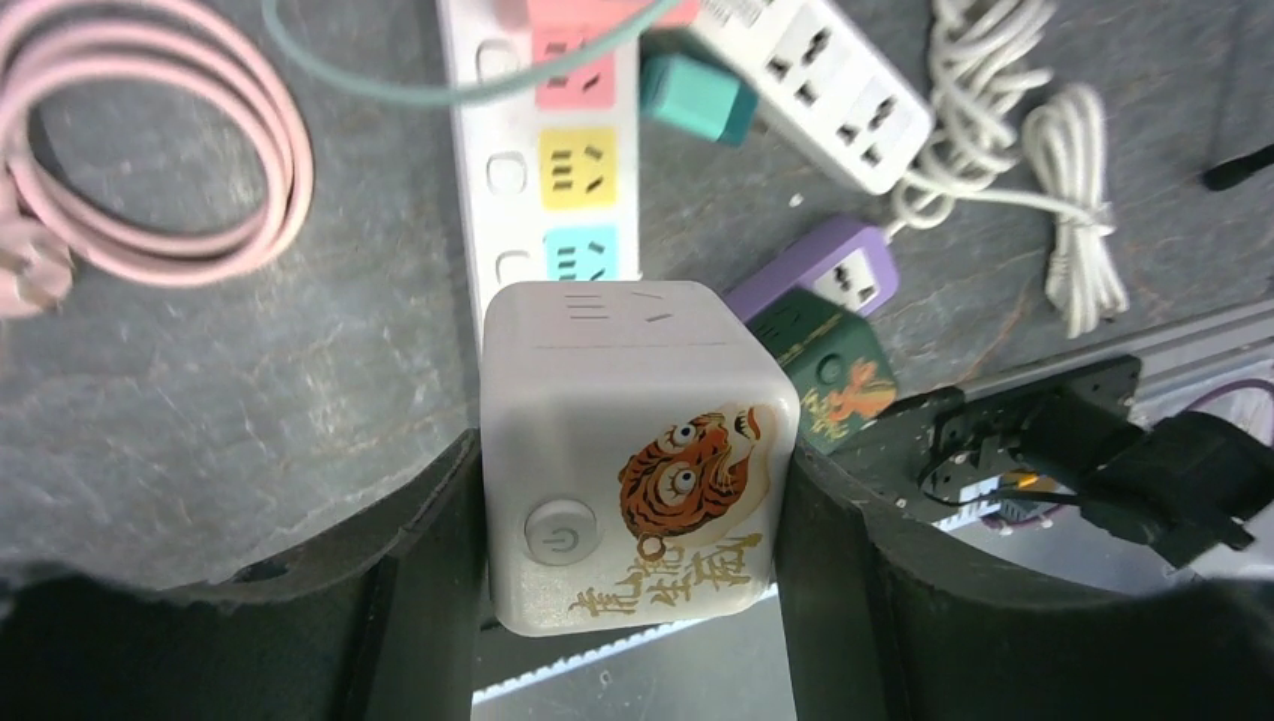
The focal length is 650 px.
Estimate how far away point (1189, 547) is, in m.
0.371
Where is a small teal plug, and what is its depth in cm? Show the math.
Position in the image: (696, 96)
Edge pixels: (641, 77), (751, 118)
Apparent size = sqrt((751 - 641)^2 + (118 - 77)^2) = 117 px
Physical size: about 5.2 cm
Distance from the camera = focal length * physical size / apparent size = 650 * 5.2 / 117 = 28.9 cm
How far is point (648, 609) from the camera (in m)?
0.126
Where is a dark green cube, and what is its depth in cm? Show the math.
Position in the image: (821, 341)
Edge pixels: (792, 291), (860, 428)
Apparent size = sqrt((860 - 792)^2 + (428 - 291)^2) = 153 px
Physical size: about 7.7 cm
Distance from the camera = focal length * physical size / apparent size = 650 * 7.7 / 153 = 32.7 cm
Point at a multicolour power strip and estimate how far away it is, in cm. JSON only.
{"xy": [546, 141], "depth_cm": 27.4}
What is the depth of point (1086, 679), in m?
0.044
